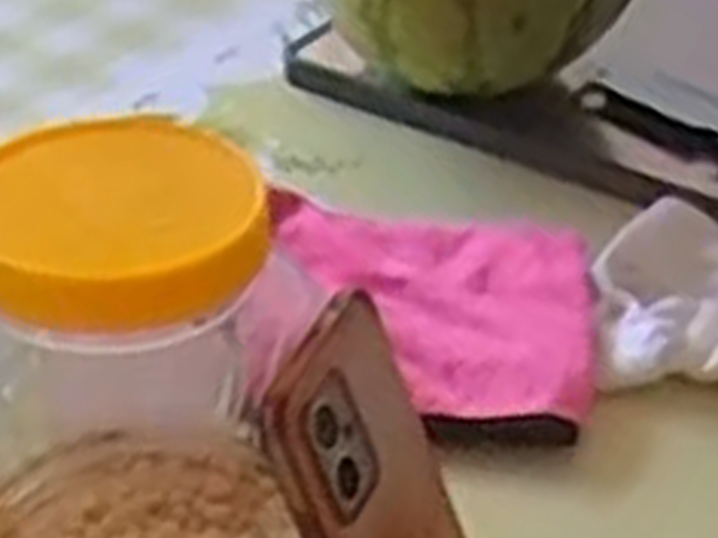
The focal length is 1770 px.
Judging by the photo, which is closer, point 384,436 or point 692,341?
point 384,436

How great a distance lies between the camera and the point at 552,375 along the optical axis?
2.388ft

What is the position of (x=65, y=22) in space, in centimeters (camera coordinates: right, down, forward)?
(-17.6, -14.8, 105.8)

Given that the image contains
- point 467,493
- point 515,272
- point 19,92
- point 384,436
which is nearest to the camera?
point 384,436

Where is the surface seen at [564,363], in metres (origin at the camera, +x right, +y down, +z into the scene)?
(0.084, 0.039, 0.736)

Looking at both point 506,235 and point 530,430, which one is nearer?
point 530,430

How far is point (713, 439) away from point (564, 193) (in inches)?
8.62

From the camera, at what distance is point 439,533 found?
566mm

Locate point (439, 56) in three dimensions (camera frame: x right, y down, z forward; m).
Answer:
(0.039, -0.105, 0.889)

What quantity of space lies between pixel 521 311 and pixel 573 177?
0.17 meters

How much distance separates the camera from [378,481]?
0.54m

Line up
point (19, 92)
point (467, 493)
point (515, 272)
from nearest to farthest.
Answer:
point (467, 493), point (515, 272), point (19, 92)

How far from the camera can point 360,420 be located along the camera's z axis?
53.2 centimetres

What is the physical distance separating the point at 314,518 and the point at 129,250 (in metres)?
0.10

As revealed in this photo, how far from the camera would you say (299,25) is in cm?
104.9

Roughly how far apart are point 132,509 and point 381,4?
0.35 metres

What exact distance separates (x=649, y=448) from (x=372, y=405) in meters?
0.21

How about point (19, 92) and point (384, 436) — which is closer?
point (384, 436)

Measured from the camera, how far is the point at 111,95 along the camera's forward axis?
980 mm

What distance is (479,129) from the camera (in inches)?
36.82

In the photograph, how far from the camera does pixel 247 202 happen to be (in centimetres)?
52.8

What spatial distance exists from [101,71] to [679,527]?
1.459ft

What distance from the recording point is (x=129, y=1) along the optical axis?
3.550ft
